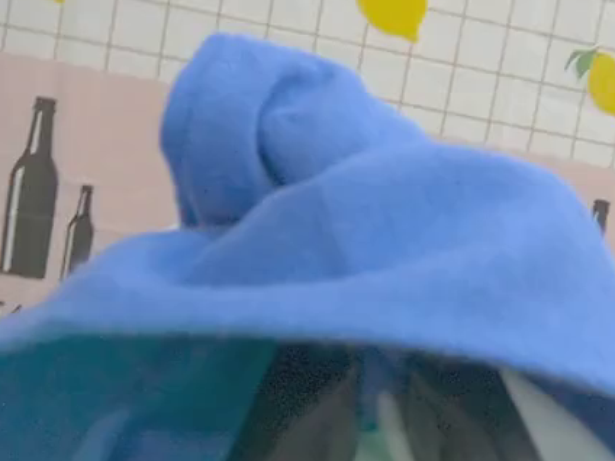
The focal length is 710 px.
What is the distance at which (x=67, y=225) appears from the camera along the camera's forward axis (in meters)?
0.678

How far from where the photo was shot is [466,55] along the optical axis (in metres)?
0.634

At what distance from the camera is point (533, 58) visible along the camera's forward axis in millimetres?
629

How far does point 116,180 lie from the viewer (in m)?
0.663

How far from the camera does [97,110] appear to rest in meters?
0.659

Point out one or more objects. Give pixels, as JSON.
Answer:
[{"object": "shirt", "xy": [357, 215]}]

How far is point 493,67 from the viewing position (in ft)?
2.069

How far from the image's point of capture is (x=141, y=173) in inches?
26.22

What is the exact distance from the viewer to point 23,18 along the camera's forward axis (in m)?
0.642
